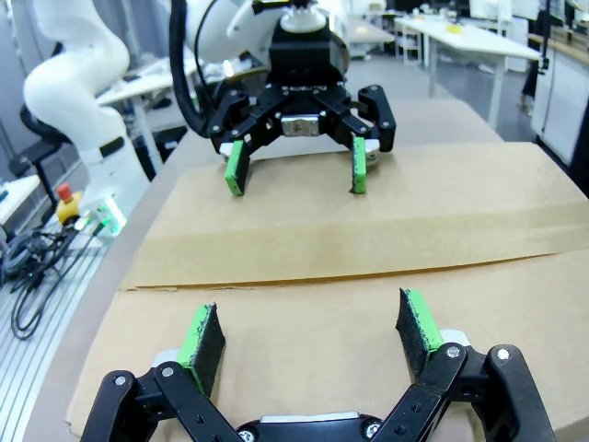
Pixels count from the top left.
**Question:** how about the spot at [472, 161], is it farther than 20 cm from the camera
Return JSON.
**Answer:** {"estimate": true}

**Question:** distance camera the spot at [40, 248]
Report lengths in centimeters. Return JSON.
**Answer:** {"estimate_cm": 59.8}

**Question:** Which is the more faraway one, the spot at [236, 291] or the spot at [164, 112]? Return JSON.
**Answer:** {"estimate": "spot at [164, 112]"}

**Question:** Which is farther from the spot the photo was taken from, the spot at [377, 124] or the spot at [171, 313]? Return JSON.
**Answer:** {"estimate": "spot at [377, 124]"}

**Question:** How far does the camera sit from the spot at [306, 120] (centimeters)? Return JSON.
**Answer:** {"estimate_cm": 25.6}

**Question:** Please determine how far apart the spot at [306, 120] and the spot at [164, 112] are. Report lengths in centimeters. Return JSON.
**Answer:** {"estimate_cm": 332.1}

